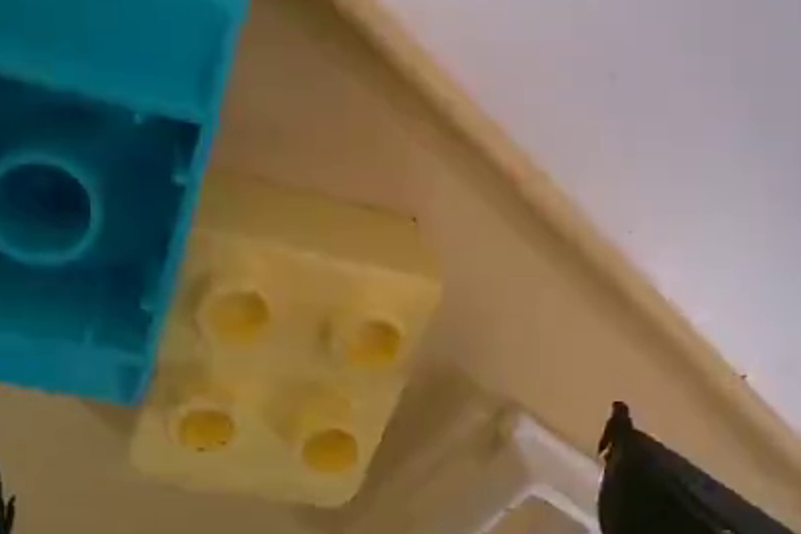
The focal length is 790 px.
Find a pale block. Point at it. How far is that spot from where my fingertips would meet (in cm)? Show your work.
Where the fingertips would meet: at (304, 476), depth ~ 9.5 cm
Pale block: at (294, 344), depth ~ 9.5 cm
Ahead = object depth - fingertip depth = 9.5 - 9.5 = 0.0 cm
Right of the fingertips ~ -0.1 cm
Down from the fingertips ~ -1.6 cm
Distance = sqrt(ahead**2 + right**2 + down**2) = sqrt(0.0**2 + (-0.1)**2 + (-1.6)**2) = 1.6 cm
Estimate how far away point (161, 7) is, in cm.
7.8
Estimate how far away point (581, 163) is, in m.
0.114
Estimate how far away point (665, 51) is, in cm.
10.8
